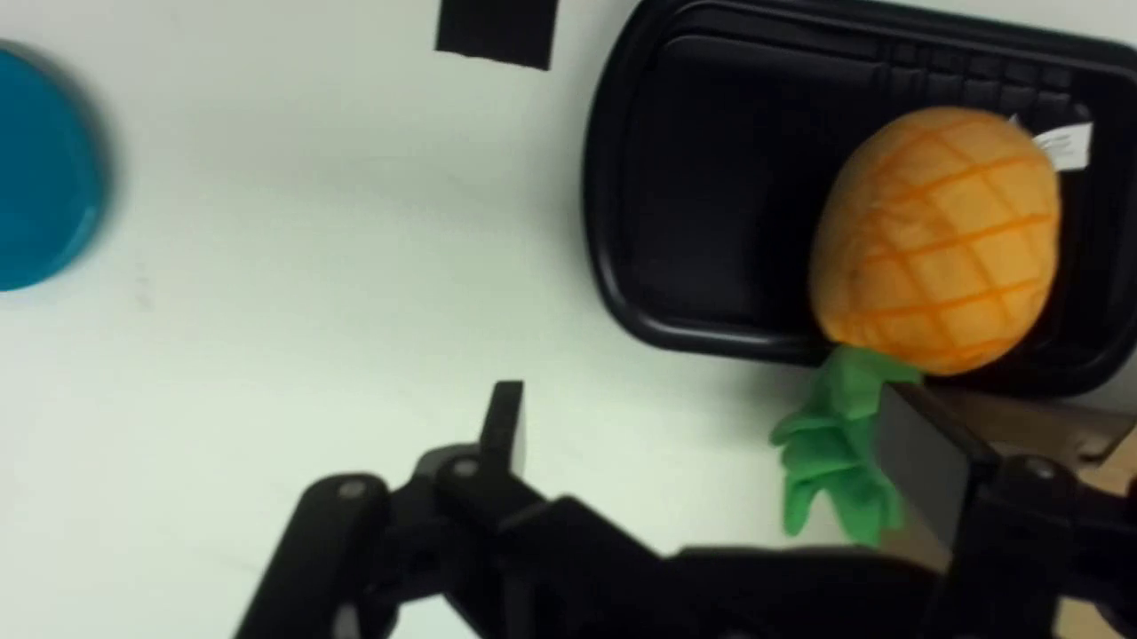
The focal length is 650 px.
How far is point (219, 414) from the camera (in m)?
0.28
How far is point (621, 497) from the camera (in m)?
0.30
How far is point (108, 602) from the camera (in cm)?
28.9
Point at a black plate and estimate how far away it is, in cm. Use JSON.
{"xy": [701, 203], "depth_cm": 29.1}
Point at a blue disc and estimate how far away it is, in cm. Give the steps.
Location: (40, 169)
Opposite edges: (56, 67), (56, 273)
Size in pixels = 273 - 67 = 206 px
Real size ≈ 8.6 cm
Depth = focal length * real size / size in pixels = 650 * 8.6 / 206 = 27.1 cm
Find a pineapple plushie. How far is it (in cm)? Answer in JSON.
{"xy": [942, 240], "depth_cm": 22.1}
